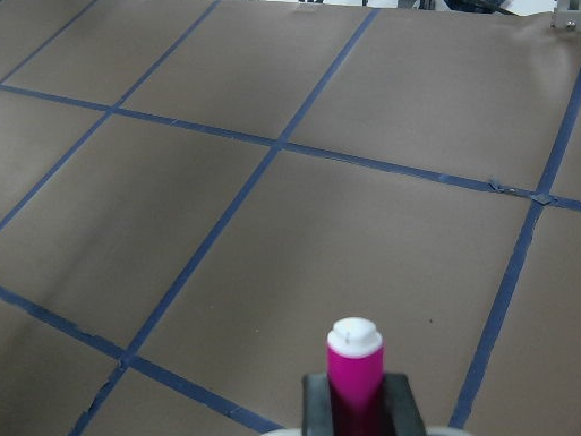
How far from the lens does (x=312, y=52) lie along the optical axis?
60.7cm

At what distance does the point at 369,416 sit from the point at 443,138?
1.233 feet

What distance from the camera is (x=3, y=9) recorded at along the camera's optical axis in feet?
3.056

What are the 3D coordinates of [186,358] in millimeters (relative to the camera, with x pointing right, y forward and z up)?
(-78, 401, -106)

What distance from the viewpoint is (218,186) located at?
509mm

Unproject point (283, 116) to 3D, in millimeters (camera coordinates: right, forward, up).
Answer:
(-7, 548, 106)

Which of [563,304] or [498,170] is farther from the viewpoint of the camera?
[498,170]

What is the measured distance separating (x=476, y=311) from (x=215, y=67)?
0.432 metres

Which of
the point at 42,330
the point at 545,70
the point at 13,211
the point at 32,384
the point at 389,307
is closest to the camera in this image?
the point at 389,307

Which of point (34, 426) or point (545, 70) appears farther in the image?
point (545, 70)

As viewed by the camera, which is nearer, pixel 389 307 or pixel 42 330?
pixel 389 307

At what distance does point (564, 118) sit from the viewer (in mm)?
444

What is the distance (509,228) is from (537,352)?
0.330 feet

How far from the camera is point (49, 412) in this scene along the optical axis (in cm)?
40.4

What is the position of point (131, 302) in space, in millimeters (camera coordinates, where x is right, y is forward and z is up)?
(-133, 448, -71)

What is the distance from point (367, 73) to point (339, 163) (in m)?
0.131

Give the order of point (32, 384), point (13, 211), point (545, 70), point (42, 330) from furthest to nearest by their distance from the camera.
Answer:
1. point (13, 211)
2. point (545, 70)
3. point (42, 330)
4. point (32, 384)

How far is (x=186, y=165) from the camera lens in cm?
54.1

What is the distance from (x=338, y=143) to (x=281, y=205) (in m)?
0.086

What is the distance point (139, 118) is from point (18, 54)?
1.067ft

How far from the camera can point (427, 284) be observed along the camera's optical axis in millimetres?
382

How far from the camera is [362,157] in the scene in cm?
48.1

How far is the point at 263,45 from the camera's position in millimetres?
643
